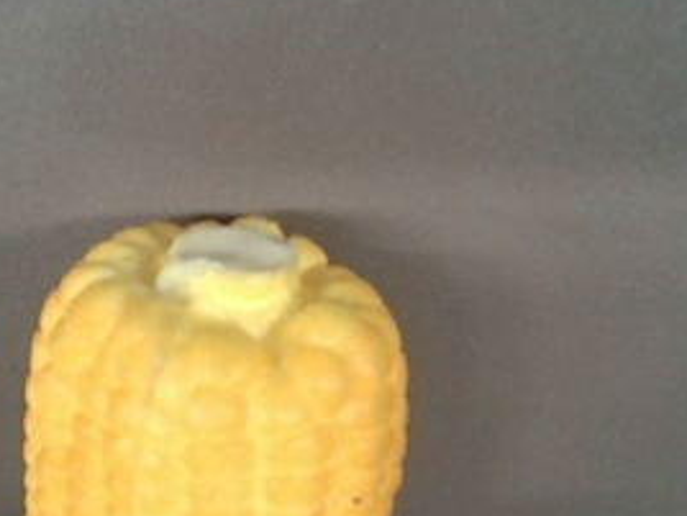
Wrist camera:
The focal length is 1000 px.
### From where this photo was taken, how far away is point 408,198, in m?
0.148 m

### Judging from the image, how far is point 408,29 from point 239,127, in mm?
27 mm

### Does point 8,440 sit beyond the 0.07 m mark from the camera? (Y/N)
Y

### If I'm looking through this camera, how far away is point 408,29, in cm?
14.1 cm

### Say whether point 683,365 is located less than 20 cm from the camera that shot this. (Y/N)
Y

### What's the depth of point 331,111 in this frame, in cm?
14.4 cm

